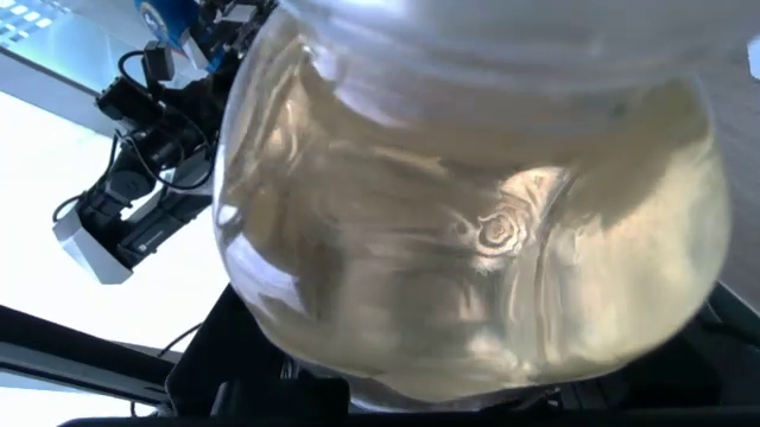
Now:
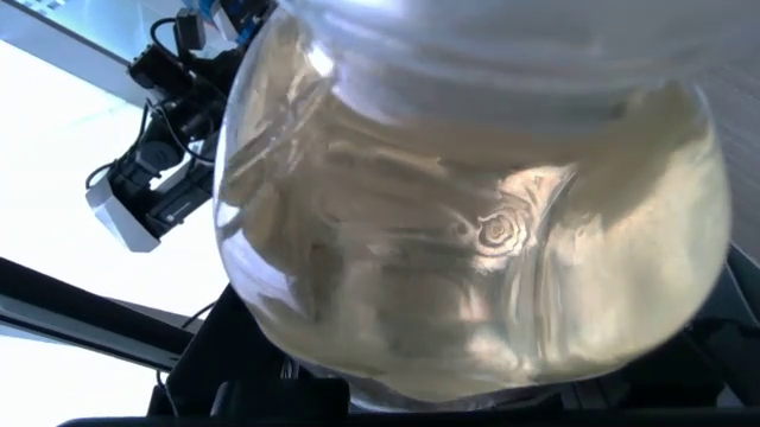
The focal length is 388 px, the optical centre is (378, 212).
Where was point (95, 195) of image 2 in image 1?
[63, 227]
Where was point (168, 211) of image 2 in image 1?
[140, 241]
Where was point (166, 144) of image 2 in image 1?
[137, 173]
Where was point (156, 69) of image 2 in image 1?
[124, 100]
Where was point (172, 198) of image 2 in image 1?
[144, 227]
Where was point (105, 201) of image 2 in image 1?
[73, 233]
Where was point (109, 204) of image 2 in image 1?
[78, 236]
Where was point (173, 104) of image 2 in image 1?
[143, 134]
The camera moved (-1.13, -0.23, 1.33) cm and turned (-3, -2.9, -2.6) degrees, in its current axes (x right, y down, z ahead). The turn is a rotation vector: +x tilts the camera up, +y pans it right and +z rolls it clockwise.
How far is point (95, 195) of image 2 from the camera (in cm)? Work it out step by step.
Same point in image 1: (63, 227)
Lens distortion: small
Without the rotation = (63, 227) rotated by (3, 2.9, 2.6) degrees = (94, 193)
Disparity in y = 193 - 195 = -2 px, too small to triangulate
Depth by eye: about 55.0 cm
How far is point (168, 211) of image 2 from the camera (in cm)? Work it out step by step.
Same point in image 1: (140, 241)
Lens distortion: small
Without the rotation = (140, 241) rotated by (3, 2.9, 2.6) degrees = (166, 210)
Disparity in x = 166 - 168 = -2 px, too small to triangulate
Depth by eye: about 57.6 cm
